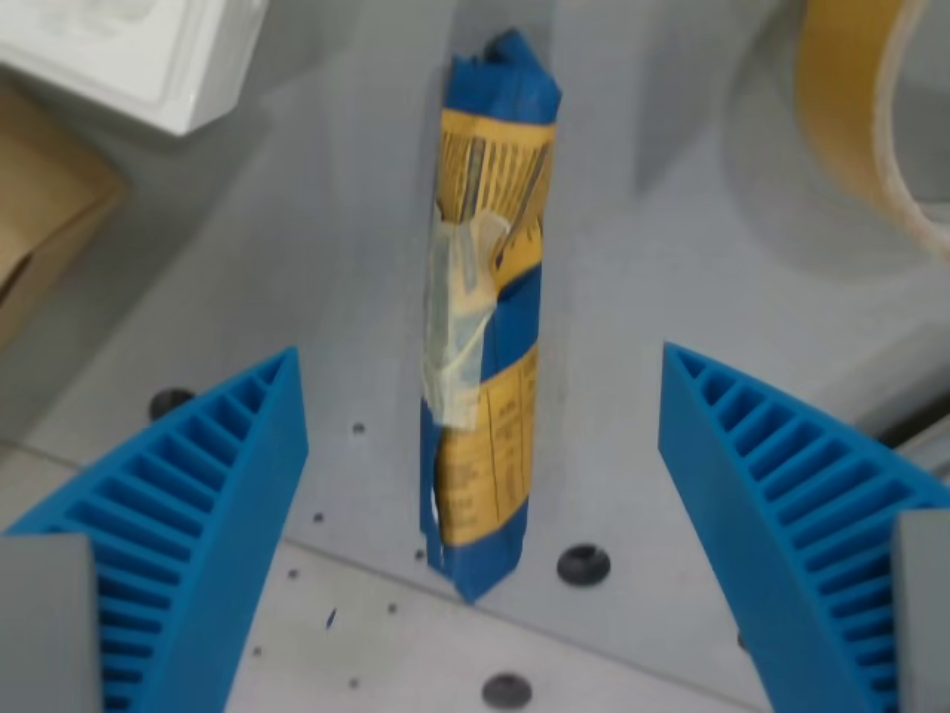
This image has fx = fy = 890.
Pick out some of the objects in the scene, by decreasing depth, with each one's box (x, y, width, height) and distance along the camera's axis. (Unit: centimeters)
brown cardboard box: [0, 83, 128, 266], 21.2 cm
blue and yellow wrapped package: [420, 31, 141, 571], 20.8 cm
tape roll: [796, 0, 154, 258], 20.2 cm
white plastic container: [0, 0, 269, 135], 19.2 cm

